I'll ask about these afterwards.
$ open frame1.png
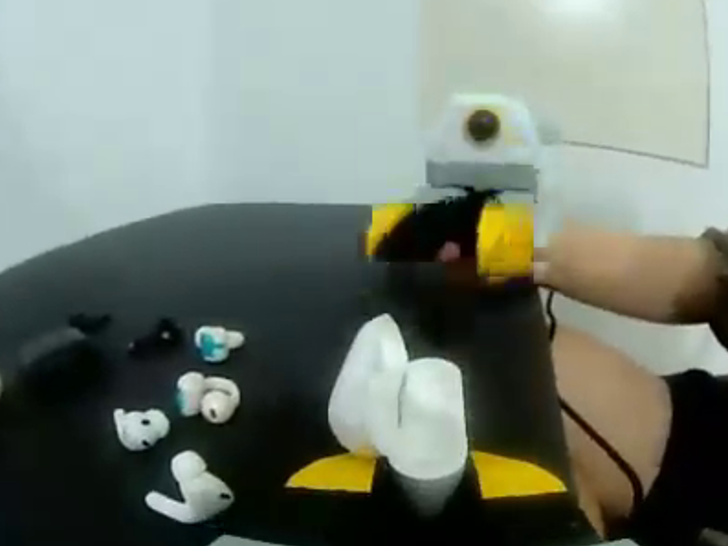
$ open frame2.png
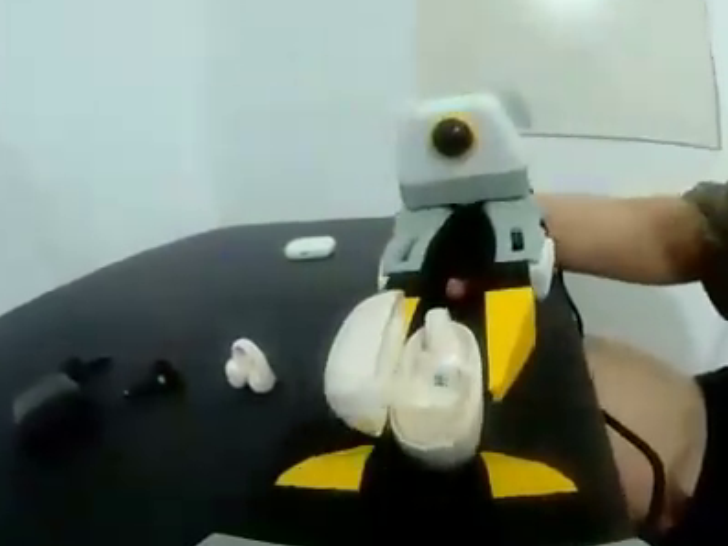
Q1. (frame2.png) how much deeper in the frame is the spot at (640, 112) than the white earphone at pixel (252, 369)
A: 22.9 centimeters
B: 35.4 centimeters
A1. B: 35.4 centimeters

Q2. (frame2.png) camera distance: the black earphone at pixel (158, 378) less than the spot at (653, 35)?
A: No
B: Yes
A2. B: Yes

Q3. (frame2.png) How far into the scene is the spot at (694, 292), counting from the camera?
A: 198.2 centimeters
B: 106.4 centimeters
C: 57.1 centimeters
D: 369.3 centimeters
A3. C: 57.1 centimeters

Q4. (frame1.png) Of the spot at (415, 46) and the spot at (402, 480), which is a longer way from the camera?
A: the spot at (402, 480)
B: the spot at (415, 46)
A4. B: the spot at (415, 46)

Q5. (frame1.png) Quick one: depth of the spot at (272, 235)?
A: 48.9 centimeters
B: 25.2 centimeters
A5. A: 48.9 centimeters

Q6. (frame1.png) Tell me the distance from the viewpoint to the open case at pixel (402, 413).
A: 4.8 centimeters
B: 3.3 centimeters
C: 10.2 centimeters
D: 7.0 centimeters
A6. C: 10.2 centimeters

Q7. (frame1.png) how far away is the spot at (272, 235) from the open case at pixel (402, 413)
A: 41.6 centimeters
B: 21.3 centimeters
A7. A: 41.6 centimeters

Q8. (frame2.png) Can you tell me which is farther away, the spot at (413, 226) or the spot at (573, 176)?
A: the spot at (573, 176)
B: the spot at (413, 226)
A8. A: the spot at (573, 176)

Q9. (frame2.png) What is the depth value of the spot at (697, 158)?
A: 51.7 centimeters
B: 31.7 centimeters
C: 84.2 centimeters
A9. A: 51.7 centimeters

